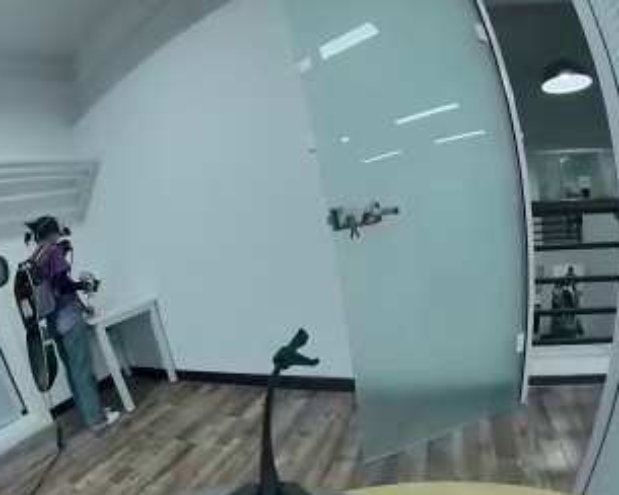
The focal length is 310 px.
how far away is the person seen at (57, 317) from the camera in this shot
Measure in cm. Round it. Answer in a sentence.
The range from the camera to the person seen at (57, 317) is 156 cm.

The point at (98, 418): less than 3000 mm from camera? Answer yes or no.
yes

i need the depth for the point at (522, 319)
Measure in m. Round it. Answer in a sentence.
The point at (522, 319) has a depth from the camera of 1.30 m.

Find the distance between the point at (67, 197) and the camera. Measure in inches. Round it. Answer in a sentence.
Measured from the camera, the point at (67, 197) is 95 in away.

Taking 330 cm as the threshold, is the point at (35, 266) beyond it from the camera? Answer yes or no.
no

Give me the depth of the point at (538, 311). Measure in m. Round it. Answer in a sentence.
The point at (538, 311) appears at a camera distance of 1.51 m.

